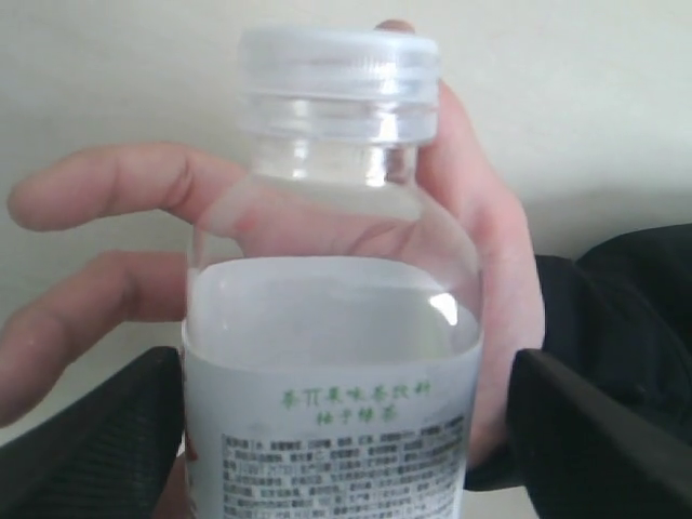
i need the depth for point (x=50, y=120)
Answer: ~0.21 m
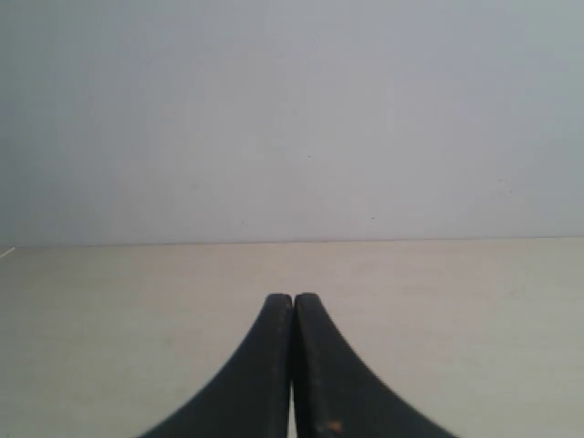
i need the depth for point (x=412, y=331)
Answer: ~0.57 m
